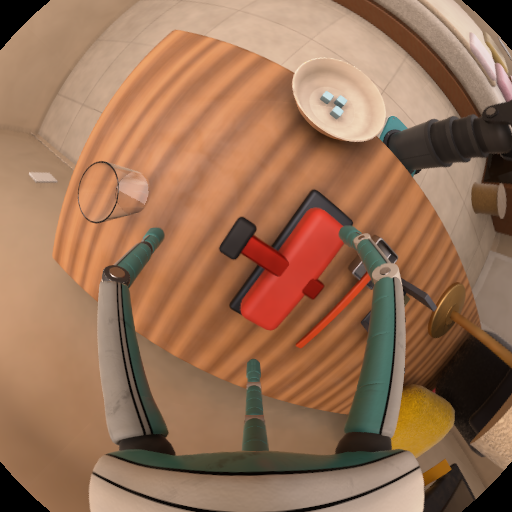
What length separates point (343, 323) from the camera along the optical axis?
1.025 feet

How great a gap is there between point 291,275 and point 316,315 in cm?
13.3

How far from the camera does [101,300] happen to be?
0.060m

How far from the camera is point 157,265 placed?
0.906 ft

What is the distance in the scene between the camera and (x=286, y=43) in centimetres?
72.2

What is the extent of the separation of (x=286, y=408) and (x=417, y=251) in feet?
1.741

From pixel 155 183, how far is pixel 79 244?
0.201 metres

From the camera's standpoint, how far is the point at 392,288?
2.66 inches

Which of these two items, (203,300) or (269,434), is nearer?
(203,300)

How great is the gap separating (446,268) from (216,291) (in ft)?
1.590

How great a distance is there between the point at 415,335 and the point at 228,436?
482mm

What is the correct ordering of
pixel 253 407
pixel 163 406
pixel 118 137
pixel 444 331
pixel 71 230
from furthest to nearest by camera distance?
pixel 444 331 > pixel 163 406 > pixel 71 230 > pixel 118 137 > pixel 253 407

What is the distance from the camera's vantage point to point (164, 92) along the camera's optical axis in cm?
20.5

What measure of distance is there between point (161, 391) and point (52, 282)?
37.5cm

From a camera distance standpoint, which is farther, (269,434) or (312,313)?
(269,434)

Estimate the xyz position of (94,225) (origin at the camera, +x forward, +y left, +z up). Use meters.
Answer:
(0.255, 0.274, 0.052)

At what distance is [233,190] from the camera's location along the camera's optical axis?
0.826 feet

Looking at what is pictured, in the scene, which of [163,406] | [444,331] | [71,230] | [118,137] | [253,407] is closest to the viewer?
[253,407]

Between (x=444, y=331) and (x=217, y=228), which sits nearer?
(x=217, y=228)

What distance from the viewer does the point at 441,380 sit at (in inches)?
13.90

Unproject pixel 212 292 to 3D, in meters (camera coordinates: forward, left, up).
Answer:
(0.289, 0.065, -0.055)

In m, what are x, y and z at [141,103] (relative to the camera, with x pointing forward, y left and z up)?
(0.207, 0.179, 0.238)

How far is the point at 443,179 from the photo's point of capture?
96.1 cm
